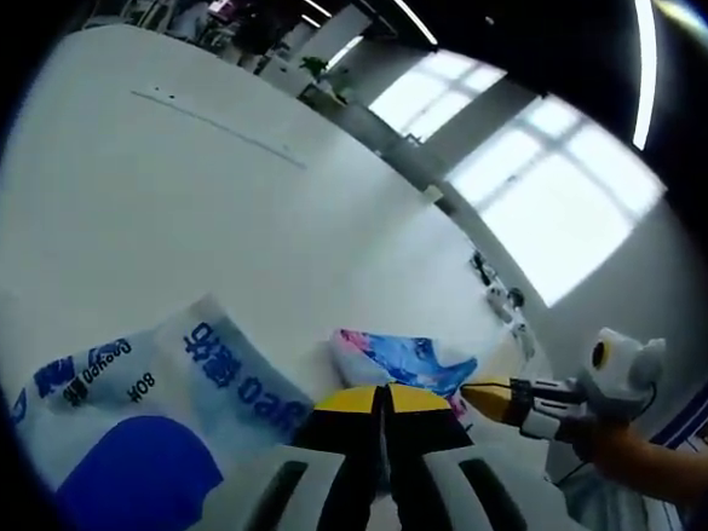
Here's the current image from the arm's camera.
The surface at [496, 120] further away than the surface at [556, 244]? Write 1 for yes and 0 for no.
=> 1
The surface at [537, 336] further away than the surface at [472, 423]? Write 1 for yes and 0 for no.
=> 1
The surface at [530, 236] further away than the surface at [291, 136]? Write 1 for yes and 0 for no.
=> 1
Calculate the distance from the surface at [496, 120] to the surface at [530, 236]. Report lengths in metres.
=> 1.43 meters.
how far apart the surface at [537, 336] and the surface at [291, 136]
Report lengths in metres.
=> 2.11 meters.
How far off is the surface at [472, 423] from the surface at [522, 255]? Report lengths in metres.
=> 2.10 meters.
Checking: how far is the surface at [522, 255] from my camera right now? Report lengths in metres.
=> 1.84 meters.
